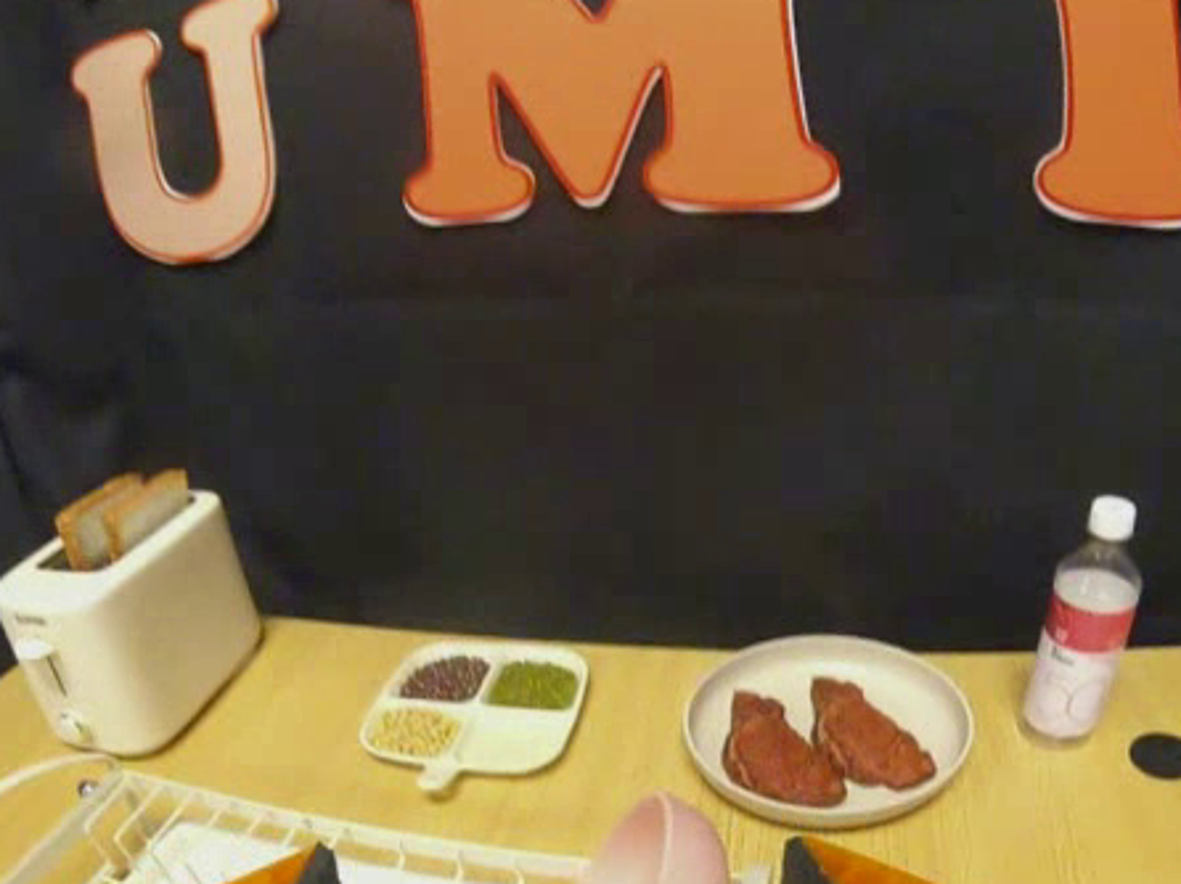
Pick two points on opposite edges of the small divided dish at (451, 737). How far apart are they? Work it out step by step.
Real size ≈ 15.4 cm
Edge pixels: (361, 718), (575, 718)
Size in the image = 575 - 361 = 214 px
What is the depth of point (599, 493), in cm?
72.7
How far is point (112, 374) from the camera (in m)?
0.859
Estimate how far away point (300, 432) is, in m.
0.804
